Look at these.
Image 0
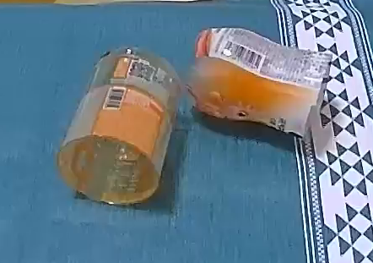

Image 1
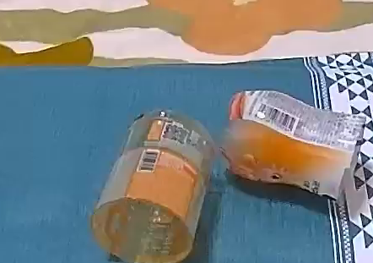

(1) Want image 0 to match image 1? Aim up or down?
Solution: Up.
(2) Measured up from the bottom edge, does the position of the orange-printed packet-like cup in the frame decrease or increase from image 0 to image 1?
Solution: Decrease.
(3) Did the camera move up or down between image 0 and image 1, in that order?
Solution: Up.
